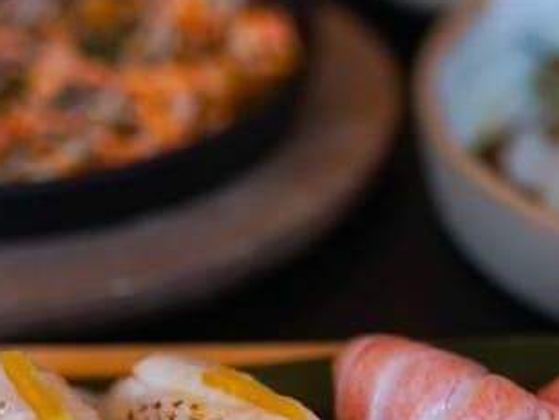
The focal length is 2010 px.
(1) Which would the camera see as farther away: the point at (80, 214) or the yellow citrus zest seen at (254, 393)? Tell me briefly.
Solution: The point at (80, 214) is farther.
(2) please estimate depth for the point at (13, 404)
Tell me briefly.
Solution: It's 424 millimeters away.
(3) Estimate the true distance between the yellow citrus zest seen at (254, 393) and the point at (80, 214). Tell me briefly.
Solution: Around 121 millimeters.
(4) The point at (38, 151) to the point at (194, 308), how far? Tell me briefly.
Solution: About 65 millimeters apart.
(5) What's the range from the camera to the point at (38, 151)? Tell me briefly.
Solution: The depth is 549 millimeters.
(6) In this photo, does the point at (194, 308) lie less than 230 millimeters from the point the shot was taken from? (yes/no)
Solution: no
